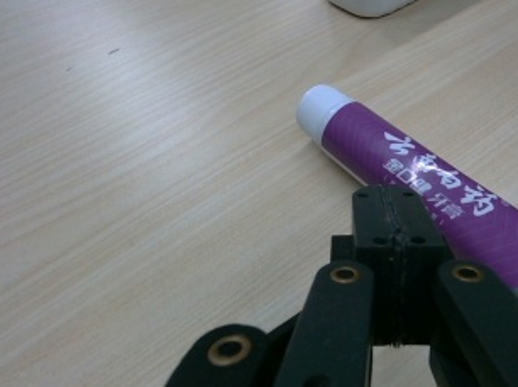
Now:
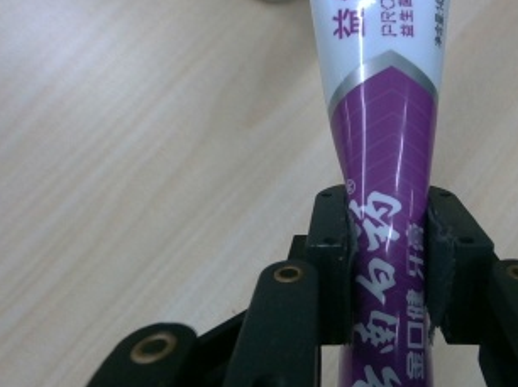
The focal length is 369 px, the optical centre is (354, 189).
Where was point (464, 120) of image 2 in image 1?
[509, 94]
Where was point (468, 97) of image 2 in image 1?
[513, 81]
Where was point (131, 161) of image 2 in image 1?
[233, 91]
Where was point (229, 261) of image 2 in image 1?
[293, 159]
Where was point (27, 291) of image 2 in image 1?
[125, 158]
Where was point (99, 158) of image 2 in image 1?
[210, 87]
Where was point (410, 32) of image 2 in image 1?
out of view
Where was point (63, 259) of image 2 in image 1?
[160, 142]
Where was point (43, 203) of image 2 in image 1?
[158, 108]
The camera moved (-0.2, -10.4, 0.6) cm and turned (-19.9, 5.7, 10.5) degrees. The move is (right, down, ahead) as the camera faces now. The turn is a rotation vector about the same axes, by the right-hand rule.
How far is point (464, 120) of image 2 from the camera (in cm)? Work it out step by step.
Same point in image 1: (509, 94)
Lens distortion: small
Corrected for the turn = (509, 94) rotated by (19.9, -5.7, -10.5) degrees = (456, -85)
Shift in y = -85 - 120 = -205 px
Pixels from centre = -85 - 189 = -274 px
Depth = (focal length · move down - pixels from centre · move ahead) / shift = (369 · (-10.4) - (-274) · 0.6) / (-205) = (-3837.6 - (-164.4)) / (-205) = -3673.2 / (-205) = 17.9 cm
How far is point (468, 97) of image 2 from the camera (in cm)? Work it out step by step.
Same point in image 1: (513, 81)
Lens distortion: small
Corrected for the turn = (513, 81) rotated by (19.9, -5.7, -10.5) degrees = (459, -103)
Shift in y = -103 - 97 = -200 px
Pixels from centre = -103 - 189 = -292 px
Depth = (focal length · move down - pixels from centre · move ahead) / shift = (369 · (-10.4) - (-292) · 0.6) / (-200) = (-3837.6 - (-175.2)) / (-200) = -3662.4 / (-200) = 18.3 cm
